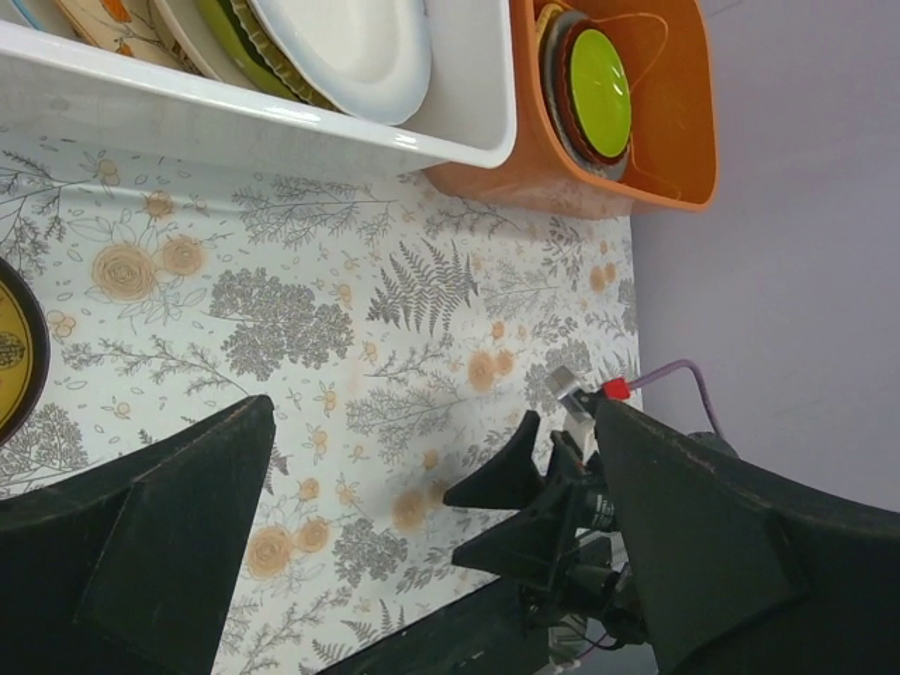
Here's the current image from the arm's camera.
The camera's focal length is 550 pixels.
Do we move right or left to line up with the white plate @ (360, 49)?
My answer: left.
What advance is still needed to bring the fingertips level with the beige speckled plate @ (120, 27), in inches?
Approximately 10.8 inches.
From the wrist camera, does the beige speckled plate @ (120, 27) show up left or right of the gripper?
For the beige speckled plate @ (120, 27), it's left.
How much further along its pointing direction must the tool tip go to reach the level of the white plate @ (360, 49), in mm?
348 millimetres or so.
